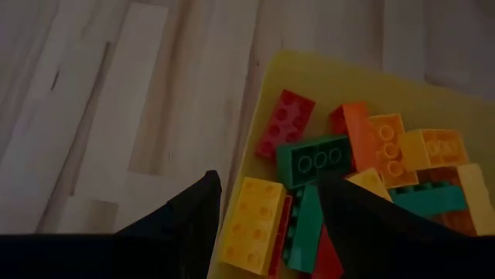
- Horizontally in the frame, is the red block near (292, 111) to the right or left of the hand?
- right
- Which object is more distant from the gripper's fingertips, the yellow brick near (255, 220) or the green block near (319, 155)?
- the green block
- To place the red block near (292, 111) at the green block near (319, 155), would a person move it down or up in the picture?
- down
